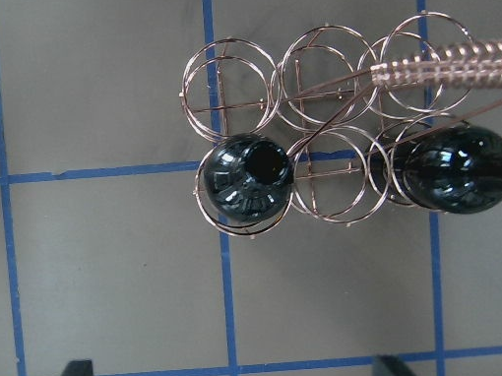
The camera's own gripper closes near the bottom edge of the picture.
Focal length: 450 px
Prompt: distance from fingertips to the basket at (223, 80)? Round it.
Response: 40 cm.

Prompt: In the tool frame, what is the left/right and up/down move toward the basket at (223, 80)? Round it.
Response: Right 2 cm and up 16 cm.

